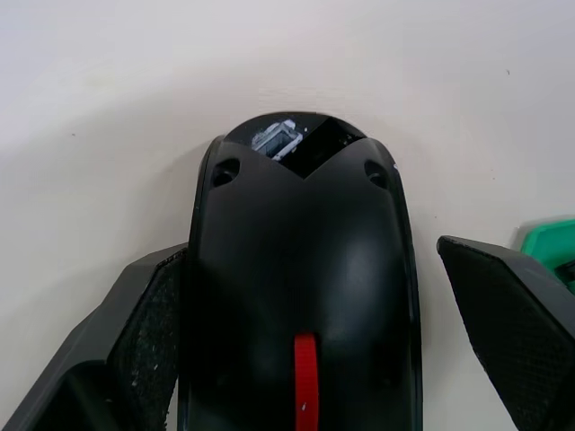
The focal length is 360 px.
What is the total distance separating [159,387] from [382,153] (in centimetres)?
8.3

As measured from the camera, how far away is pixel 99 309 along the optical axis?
2.48 inches

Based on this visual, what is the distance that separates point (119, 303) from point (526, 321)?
0.07m

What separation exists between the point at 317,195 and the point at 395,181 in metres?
0.03

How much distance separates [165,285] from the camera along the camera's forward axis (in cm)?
7.6

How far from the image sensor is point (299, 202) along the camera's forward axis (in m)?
0.09

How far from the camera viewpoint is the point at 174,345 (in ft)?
0.26

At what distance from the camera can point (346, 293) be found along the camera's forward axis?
8.1 cm

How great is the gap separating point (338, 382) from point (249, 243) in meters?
0.04

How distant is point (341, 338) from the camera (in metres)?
0.08

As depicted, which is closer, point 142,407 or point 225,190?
point 142,407

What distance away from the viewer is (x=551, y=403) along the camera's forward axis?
0.06 m

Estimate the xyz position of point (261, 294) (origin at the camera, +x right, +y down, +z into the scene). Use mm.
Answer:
(-6, 18, 80)

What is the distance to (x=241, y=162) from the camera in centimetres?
10.0

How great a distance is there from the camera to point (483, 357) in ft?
0.27

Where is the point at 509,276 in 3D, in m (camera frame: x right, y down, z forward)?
(0.044, 0.012, 0.070)

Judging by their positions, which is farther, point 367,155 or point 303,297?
point 367,155

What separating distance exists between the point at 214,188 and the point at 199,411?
5.4 centimetres

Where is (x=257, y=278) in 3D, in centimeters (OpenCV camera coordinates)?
(-0.7, 1.5, 8.1)

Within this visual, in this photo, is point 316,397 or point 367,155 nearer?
point 316,397

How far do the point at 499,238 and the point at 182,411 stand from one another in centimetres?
11.3
